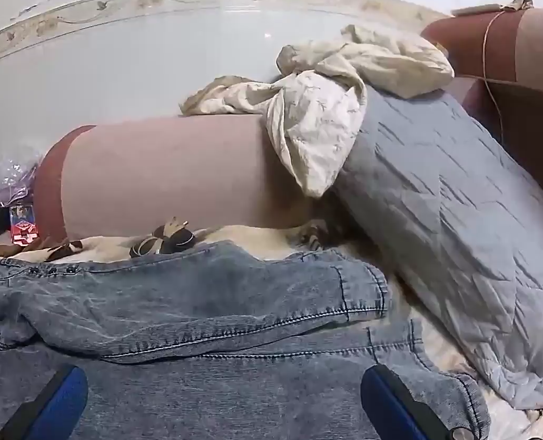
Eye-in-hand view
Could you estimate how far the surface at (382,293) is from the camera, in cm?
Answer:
Its depth is about 35.1 cm.
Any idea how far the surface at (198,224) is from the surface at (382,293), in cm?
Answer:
About 34.0 cm, straight-line.
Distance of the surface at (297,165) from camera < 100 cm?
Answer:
yes
